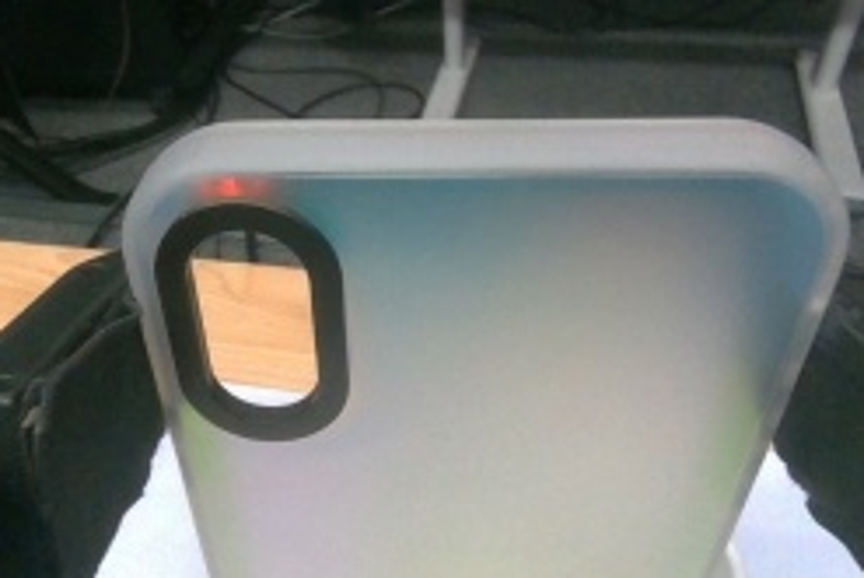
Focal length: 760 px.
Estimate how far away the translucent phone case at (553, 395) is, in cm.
8.1
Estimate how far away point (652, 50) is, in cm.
173.2
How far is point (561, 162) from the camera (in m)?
0.068
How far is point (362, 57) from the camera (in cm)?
181.1
